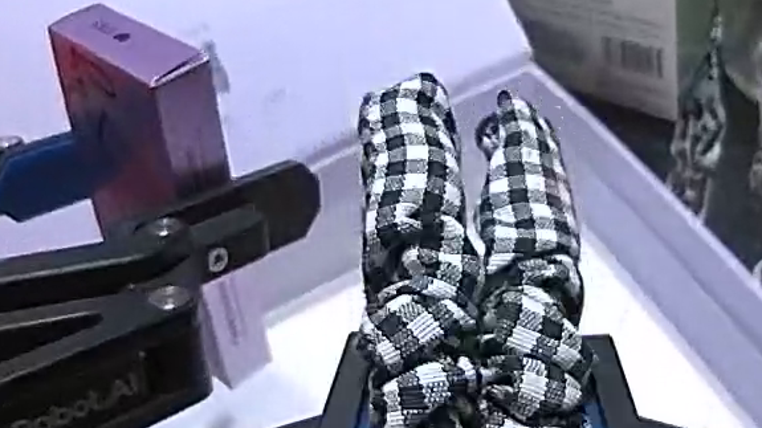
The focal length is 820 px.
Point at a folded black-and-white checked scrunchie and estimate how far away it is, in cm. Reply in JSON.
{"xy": [479, 297], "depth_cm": 10.5}
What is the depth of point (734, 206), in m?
0.301
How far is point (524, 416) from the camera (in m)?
0.093
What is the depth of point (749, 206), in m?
0.299
